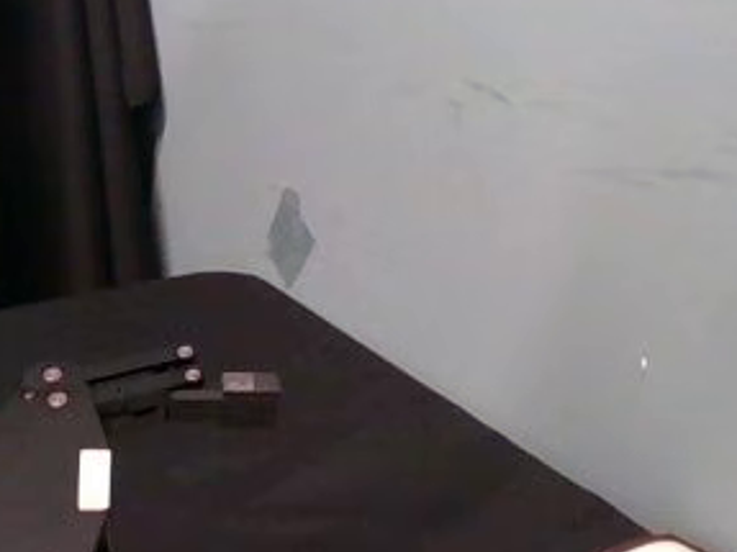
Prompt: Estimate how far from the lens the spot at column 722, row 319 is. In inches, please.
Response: 17.1 inches.

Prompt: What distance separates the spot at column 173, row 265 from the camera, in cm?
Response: 96.1 centimeters.

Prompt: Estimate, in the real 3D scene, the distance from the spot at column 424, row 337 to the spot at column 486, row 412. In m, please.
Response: 0.066 meters.

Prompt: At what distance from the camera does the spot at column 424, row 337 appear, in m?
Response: 0.625 meters.

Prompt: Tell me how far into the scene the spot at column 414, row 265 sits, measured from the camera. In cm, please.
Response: 62.3 centimeters.

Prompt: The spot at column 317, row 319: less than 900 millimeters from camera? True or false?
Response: True.

